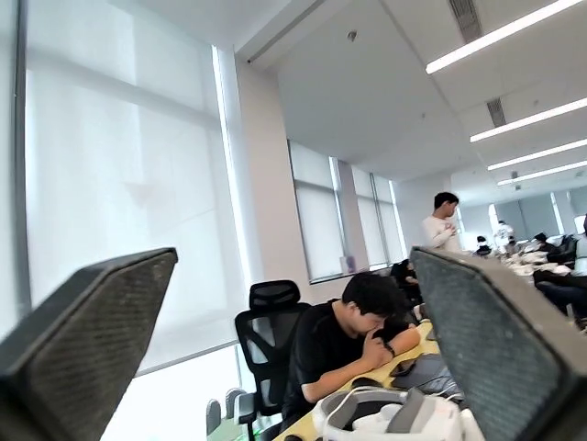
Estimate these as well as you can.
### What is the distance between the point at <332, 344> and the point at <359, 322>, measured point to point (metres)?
0.144 m

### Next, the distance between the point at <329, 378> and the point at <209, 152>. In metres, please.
1.609 m

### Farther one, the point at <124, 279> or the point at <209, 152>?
the point at <209, 152>

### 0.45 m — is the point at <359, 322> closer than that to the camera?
no

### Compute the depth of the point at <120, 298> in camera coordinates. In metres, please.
0.067 m

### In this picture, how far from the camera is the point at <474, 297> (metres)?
0.064 m

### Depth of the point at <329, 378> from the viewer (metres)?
1.014 m

